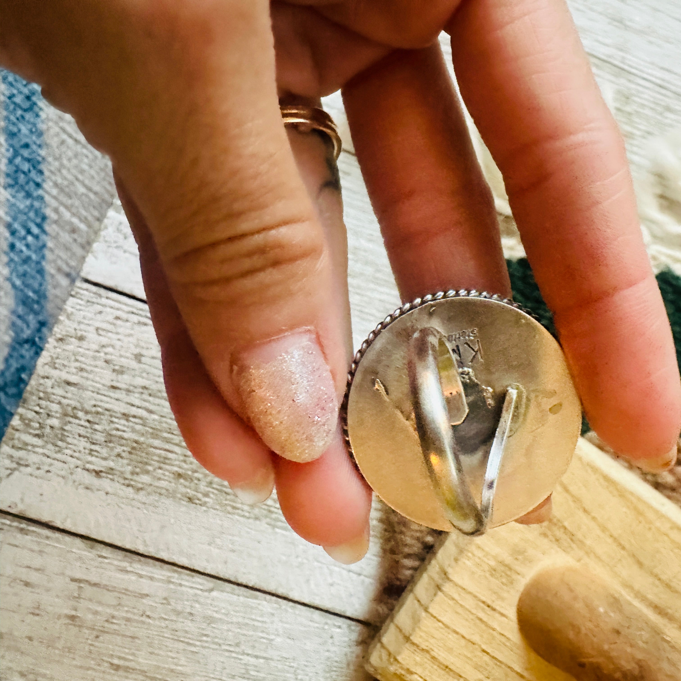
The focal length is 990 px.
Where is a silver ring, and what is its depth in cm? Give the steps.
Position in the image: (439, 432)
Edge pixels: (427, 327), (479, 532)
Size in the image = sqrt((479 - 427)^2 + (532 - 327)^2) = 211 px
Actual size: about 2.7 cm
Distance from the camera = focal length * actual size / size in the image = 990 * 2.7 / 211 = 12.7 cm
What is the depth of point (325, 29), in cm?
16.3
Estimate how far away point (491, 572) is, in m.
0.161
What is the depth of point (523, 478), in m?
0.143
